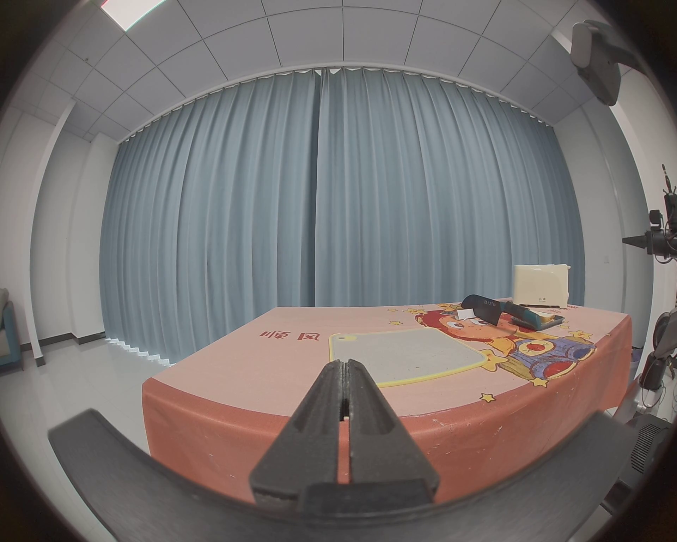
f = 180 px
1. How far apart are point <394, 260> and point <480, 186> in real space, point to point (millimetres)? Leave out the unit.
968
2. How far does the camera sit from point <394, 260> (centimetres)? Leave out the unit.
119.8
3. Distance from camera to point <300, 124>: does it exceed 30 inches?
yes
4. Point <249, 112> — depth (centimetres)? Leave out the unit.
121.0
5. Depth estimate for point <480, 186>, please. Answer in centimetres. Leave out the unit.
115.1
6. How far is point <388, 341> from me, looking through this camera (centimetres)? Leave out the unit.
35.1
